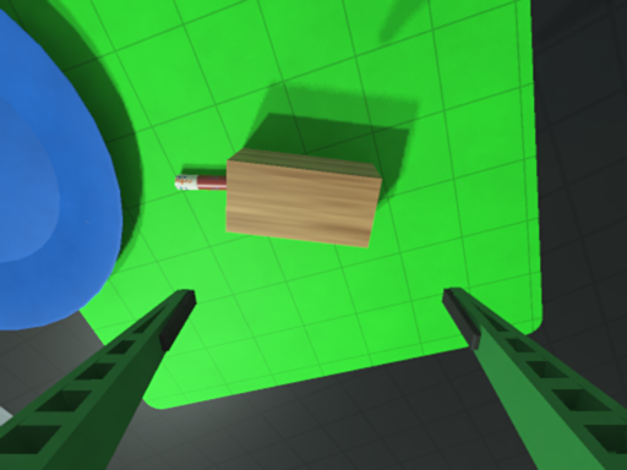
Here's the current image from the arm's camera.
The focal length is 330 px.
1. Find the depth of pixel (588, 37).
200 mm.
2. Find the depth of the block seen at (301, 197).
203 mm.
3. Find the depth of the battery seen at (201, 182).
233 mm.
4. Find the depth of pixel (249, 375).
322 mm.
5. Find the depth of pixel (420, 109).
219 mm.
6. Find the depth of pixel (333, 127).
225 mm.
